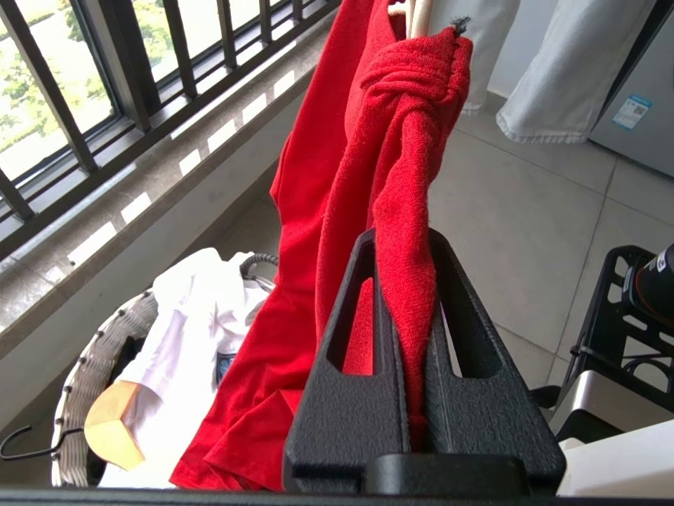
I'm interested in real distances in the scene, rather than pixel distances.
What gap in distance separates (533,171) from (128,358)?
4.021 ft

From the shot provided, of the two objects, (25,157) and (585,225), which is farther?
(585,225)

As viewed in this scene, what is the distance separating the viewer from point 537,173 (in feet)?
4.532

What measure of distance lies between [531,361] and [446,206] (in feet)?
1.569

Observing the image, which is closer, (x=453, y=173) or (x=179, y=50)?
(x=179, y=50)

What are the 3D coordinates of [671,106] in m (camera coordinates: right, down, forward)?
(0.933, -0.409, 1.223)

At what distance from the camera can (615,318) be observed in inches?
21.81

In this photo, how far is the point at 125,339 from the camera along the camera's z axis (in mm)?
684

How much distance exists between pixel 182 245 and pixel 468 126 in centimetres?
98.9

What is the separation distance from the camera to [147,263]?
937 mm

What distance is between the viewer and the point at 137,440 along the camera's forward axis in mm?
584

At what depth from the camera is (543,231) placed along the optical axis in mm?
1251

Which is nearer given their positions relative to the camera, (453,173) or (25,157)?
(25,157)

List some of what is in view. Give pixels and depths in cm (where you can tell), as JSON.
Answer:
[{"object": "white garment", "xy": [191, 330], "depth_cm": 65.0}, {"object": "wooden hanger", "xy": [113, 422]}]

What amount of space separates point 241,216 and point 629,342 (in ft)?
3.004

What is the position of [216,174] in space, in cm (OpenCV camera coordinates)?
(-26.1, -17.0, 100.6)

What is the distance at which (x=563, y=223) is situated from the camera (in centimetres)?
127.2

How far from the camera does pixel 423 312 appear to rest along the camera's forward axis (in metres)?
0.087
